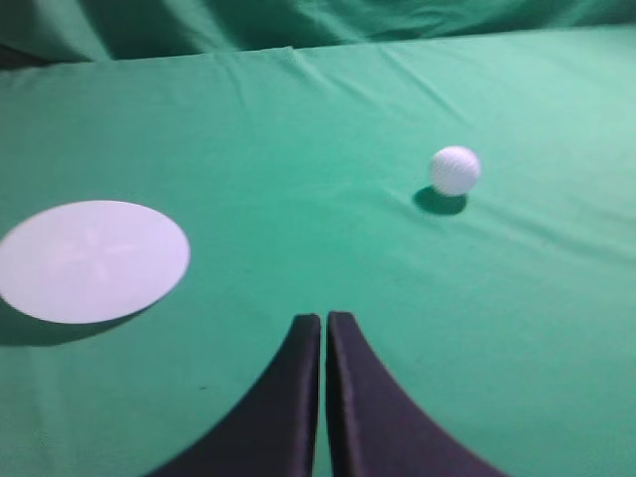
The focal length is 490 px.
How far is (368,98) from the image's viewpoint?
1.845ft

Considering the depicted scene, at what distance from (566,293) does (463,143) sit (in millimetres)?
205

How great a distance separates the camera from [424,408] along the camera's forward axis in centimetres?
25.1

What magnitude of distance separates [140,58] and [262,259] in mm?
463

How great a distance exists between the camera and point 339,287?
1.046 feet

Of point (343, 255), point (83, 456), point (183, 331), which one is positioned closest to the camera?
point (83, 456)

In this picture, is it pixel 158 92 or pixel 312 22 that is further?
pixel 312 22

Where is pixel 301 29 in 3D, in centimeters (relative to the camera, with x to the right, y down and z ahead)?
(-2.4, -28.0, 71.5)

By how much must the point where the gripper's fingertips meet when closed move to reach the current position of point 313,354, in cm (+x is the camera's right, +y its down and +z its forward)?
(-0.3, -0.6, -2.6)

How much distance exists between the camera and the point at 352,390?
8.3 centimetres

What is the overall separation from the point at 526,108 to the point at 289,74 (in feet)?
0.930

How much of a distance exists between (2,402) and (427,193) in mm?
319

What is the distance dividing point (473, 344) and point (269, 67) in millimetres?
470

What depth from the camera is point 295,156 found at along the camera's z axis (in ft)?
1.491

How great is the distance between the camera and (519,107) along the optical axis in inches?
21.66

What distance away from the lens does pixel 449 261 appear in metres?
0.341

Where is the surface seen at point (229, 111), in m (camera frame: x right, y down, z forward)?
(-0.096, -0.118, 0.529)

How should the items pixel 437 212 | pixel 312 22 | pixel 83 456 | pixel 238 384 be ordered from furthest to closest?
pixel 312 22, pixel 437 212, pixel 238 384, pixel 83 456

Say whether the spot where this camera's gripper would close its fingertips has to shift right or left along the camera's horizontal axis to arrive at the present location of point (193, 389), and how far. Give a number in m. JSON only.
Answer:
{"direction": "left", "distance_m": 0.068}

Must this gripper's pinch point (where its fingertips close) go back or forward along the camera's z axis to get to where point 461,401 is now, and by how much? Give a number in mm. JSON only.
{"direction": "forward", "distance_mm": 134}

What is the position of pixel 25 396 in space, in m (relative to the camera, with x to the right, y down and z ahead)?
(-0.151, 0.090, 0.254)

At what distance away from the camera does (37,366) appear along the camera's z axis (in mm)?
269

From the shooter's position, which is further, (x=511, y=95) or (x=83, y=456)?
(x=511, y=95)

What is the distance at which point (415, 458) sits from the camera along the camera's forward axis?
6.4cm

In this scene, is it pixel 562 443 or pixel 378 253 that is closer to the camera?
pixel 562 443

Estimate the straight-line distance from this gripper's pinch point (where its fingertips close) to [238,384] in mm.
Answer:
157

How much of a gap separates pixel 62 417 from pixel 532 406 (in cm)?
23.7
